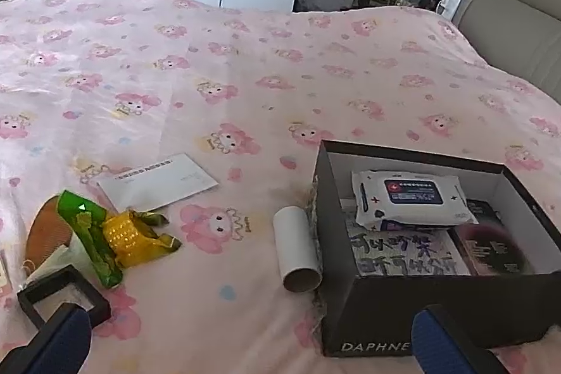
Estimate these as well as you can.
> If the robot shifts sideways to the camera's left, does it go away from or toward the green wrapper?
toward
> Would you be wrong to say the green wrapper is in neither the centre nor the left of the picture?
yes
